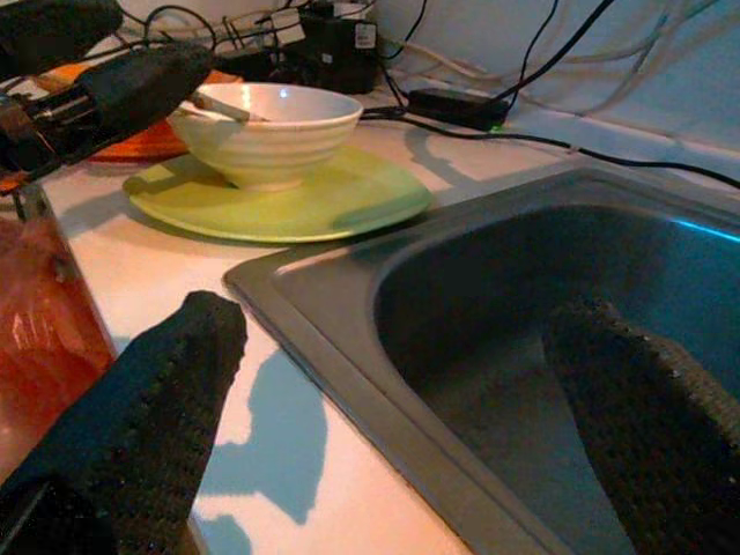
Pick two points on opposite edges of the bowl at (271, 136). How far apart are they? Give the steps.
Real size ≈ 11.9 cm
Edges: (172, 127), (342, 144)
Size in pixels = √((342 − 172)² + (144 − 127)²) = 171 px
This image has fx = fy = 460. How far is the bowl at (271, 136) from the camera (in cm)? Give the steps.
Depth = focal length × real size / size in pixels = 460 × 11.9 / 171 = 32.0 cm
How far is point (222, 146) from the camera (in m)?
0.312
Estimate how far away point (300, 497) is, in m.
0.159
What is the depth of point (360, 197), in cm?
37.3
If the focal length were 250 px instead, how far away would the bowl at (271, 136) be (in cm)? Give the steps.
Depth = focal length × real size / size in pixels = 250 × 11.9 / 171 = 17.4 cm
